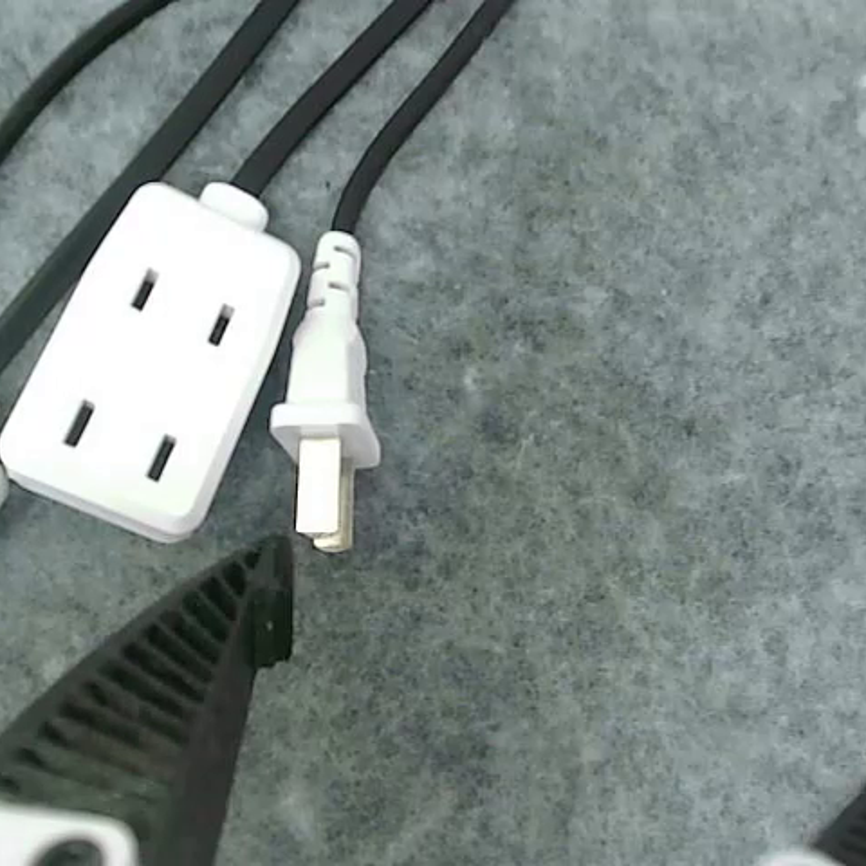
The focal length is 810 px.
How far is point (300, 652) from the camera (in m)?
0.135
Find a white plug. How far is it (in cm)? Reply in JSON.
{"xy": [323, 424], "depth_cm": 12.1}
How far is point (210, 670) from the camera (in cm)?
9.8
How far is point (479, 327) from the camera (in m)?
0.150
